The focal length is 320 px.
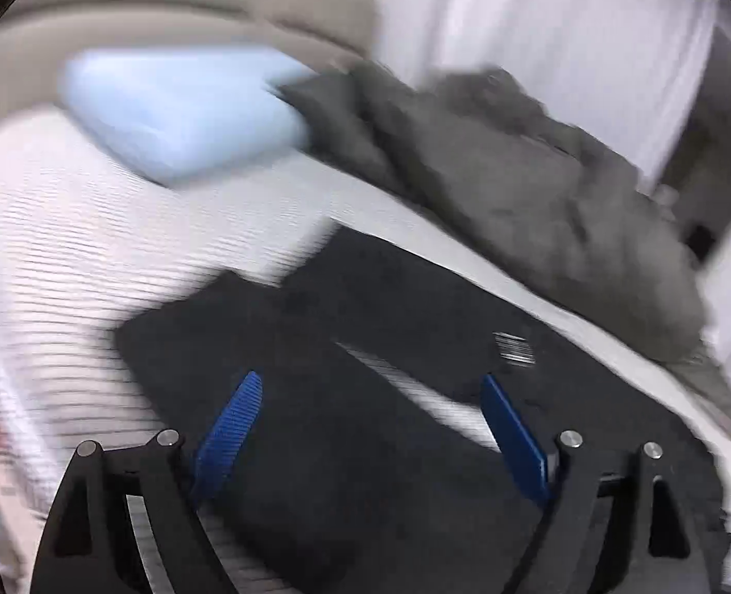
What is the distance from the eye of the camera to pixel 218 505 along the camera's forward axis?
138 mm

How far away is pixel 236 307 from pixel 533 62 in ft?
7.17

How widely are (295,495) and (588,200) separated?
27.00 inches

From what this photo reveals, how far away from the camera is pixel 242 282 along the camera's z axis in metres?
0.29

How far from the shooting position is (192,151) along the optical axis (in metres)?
0.38

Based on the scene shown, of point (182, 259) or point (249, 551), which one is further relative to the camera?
point (182, 259)

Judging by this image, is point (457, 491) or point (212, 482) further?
point (457, 491)

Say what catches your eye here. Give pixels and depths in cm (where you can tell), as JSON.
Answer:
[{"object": "white quilted mattress", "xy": [70, 250]}, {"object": "small white label", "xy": [513, 349], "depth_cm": 34.8}, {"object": "light blue pillow", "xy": [178, 111], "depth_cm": 36.7}, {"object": "beige headboard", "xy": [172, 17]}]

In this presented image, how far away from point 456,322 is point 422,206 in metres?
0.35

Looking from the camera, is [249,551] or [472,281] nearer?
[249,551]

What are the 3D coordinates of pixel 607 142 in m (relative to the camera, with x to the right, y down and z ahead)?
(1.483, -0.948, 1.385)

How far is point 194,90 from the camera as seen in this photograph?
0.41 metres

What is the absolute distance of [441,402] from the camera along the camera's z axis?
10.26 inches

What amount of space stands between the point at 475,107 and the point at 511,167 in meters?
0.21

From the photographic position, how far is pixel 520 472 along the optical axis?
76 mm

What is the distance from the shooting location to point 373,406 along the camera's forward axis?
234 mm

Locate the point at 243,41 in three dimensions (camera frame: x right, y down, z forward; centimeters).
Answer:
(-43.2, -88.7, 79.4)

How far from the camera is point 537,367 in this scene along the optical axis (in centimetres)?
33.7
